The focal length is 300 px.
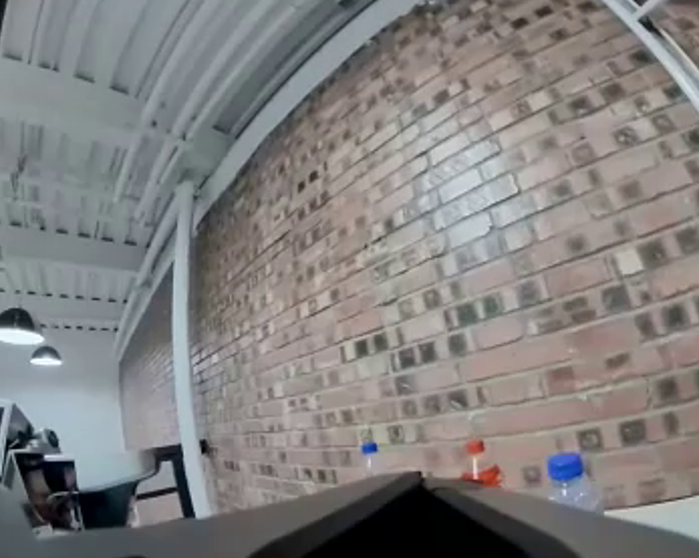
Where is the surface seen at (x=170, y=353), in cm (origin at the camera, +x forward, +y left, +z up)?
(243.1, 152.4, -57.8)

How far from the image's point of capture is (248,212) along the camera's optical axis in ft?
5.104

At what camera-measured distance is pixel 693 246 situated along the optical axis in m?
0.324

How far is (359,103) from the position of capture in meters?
1.062

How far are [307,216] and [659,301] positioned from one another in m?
1.082

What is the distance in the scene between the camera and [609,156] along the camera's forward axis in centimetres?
45.8

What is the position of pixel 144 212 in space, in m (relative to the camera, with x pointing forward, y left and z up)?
(2.362, 1.677, 0.563)

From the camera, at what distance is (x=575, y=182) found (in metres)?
0.504

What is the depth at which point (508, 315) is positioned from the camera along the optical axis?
1.845 ft

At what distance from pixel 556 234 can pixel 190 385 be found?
175.2cm

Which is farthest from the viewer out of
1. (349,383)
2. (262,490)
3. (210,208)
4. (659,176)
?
(210,208)

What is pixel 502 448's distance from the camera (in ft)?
1.684

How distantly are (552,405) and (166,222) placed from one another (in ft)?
9.116

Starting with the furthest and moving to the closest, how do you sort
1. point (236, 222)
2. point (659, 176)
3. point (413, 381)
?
point (236, 222), point (413, 381), point (659, 176)

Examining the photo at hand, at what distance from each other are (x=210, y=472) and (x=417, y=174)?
1.946m

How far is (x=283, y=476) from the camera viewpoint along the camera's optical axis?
1.051m

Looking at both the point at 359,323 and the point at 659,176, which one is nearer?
the point at 659,176

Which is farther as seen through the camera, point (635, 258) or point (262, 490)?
point (262, 490)

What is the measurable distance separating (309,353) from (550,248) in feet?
2.603

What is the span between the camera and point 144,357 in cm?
342.6

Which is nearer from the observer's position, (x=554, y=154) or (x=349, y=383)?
(x=554, y=154)

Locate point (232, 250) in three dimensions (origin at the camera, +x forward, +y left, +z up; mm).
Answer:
(1634, 619, 155)

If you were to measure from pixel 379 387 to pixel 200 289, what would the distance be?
1.580 m
